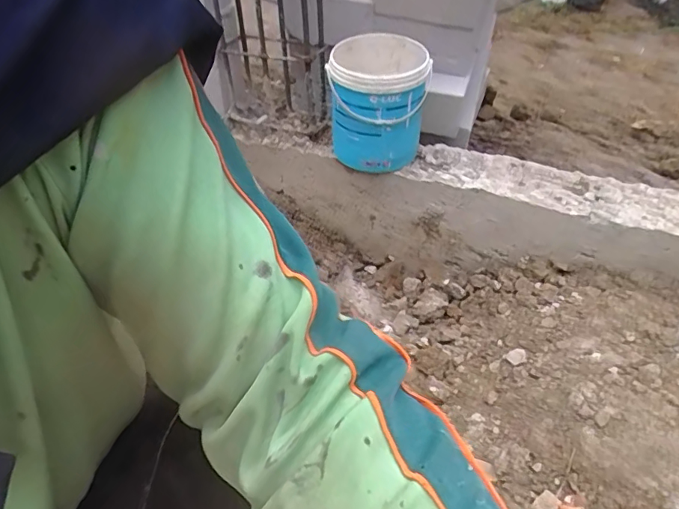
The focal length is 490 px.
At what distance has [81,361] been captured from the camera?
258 millimetres

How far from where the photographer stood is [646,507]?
610 mm

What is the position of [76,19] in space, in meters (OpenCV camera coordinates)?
(-0.095, -0.085, 0.177)

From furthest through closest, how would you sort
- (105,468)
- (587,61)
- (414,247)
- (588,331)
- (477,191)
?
(587,61)
(414,247)
(477,191)
(588,331)
(105,468)

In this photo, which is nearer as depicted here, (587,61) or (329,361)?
(329,361)

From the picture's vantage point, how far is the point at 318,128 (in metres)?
0.99

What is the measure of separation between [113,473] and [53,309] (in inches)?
7.86

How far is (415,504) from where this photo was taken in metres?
0.19

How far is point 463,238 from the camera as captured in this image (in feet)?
3.17

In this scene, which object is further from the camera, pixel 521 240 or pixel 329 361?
pixel 521 240

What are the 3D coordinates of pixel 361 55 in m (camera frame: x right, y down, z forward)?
(0.043, -0.377, 0.927)

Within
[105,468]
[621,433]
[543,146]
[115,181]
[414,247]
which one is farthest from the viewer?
[543,146]

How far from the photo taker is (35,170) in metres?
0.18

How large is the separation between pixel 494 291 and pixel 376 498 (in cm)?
78.0

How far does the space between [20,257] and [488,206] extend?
820 millimetres

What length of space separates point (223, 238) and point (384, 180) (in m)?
0.74

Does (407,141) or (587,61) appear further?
(587,61)

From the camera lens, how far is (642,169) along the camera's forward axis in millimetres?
1397

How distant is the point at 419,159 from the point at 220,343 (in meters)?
0.79

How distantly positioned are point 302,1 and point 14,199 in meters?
0.81

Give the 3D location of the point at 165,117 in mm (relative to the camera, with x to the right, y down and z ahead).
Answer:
(-74, -58, 206)

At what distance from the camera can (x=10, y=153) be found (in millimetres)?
170

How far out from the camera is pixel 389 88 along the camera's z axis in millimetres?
792
